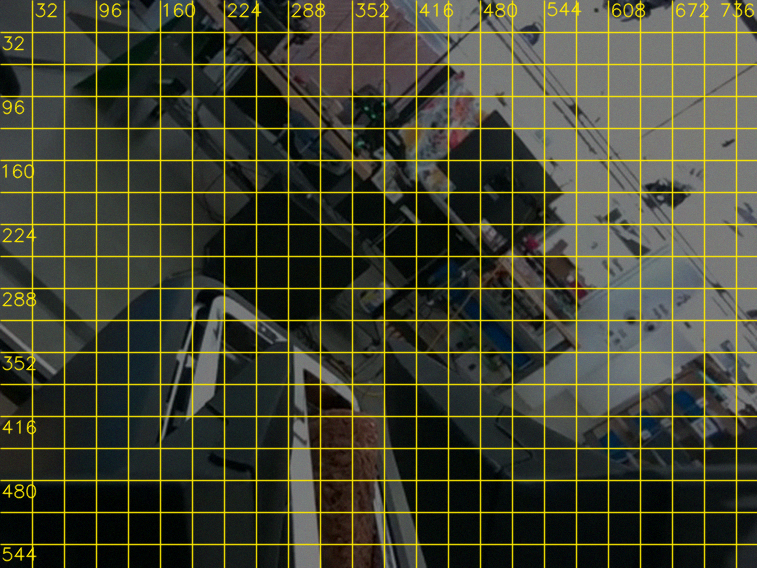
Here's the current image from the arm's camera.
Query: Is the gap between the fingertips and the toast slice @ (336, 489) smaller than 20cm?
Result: Yep.
